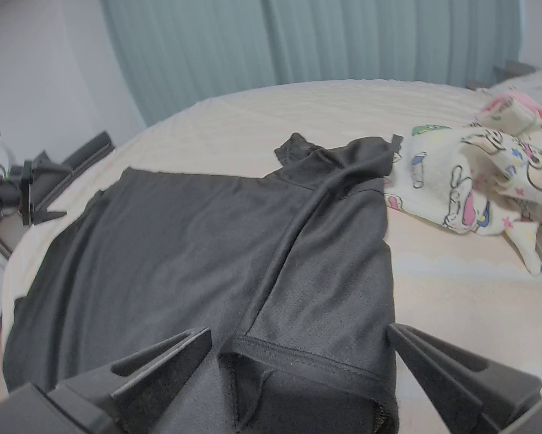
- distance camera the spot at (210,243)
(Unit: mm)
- Somewhere near 160 millimeters.
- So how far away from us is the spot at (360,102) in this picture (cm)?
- Its depth is about 41.1 centimeters.
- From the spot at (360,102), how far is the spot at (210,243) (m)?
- It comes to 0.477 meters.
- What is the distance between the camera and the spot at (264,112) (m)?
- I'd say 0.486 meters.
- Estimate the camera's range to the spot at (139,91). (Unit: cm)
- The depth is 171.2 centimeters.
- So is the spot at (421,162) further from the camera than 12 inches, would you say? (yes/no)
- no
